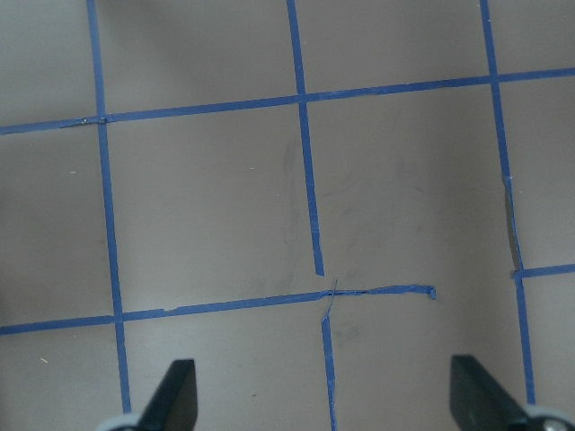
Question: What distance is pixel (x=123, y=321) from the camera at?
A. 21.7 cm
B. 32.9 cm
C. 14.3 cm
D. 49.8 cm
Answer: D

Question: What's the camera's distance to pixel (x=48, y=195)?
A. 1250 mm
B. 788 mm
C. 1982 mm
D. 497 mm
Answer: D

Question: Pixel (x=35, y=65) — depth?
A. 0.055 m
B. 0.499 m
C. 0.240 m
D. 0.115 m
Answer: B

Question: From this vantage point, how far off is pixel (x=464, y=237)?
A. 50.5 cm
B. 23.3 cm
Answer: A

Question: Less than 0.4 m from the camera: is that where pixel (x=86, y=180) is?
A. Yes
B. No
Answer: B

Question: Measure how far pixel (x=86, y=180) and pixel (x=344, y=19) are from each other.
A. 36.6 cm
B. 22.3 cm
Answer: A

